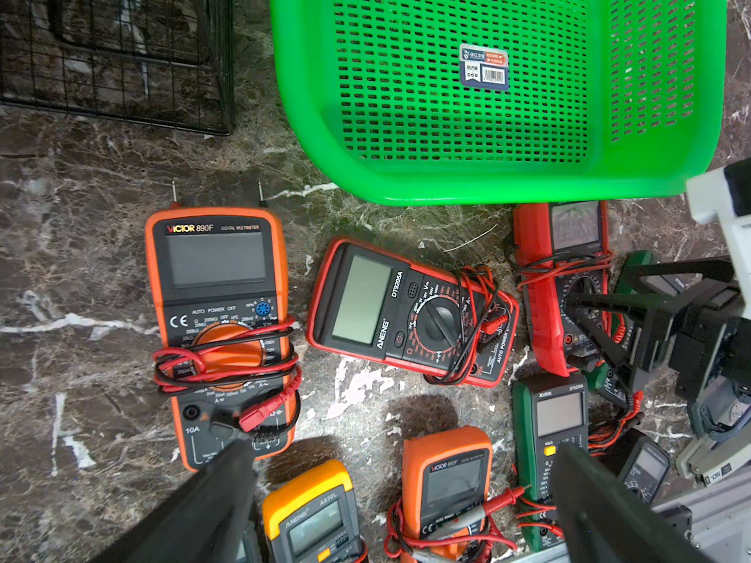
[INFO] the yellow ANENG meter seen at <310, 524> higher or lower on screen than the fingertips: lower
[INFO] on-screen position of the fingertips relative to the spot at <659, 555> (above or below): above
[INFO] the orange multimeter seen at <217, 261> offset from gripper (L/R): left 12 cm
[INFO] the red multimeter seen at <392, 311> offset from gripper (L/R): left 1 cm
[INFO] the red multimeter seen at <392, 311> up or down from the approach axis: down
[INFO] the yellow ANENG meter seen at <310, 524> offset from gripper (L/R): left 7 cm
